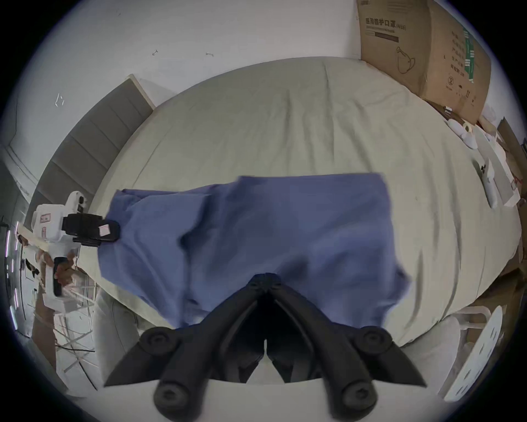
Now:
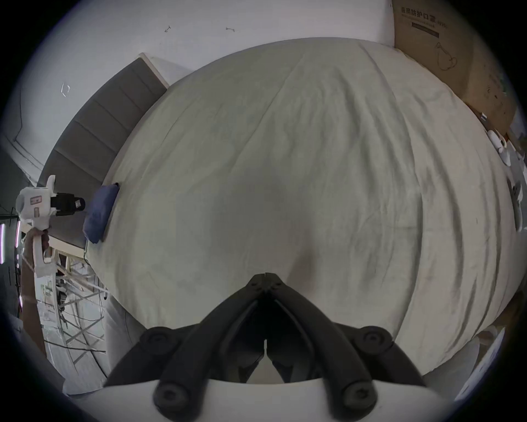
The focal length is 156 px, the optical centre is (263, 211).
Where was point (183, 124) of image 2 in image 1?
[165, 145]
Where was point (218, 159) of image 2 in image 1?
[187, 172]
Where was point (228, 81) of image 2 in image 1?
[202, 107]
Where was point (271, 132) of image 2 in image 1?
[224, 150]
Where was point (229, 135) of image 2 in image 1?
[196, 154]
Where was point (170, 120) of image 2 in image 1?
[154, 141]
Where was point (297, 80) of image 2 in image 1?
[253, 105]
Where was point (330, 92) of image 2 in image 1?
[275, 114]
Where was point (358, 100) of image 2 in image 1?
[296, 117]
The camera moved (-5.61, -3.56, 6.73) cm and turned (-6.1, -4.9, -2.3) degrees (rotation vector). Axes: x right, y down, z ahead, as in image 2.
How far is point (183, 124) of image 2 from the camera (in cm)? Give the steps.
Same point in image 1: (165, 145)
Lens distortion: too large to triangulate
Depth by eye ≈ 30.1 cm
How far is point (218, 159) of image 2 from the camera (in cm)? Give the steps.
Same point in image 1: (187, 172)
Lens distortion: too large to triangulate
Depth by eye ≈ 20.9 cm
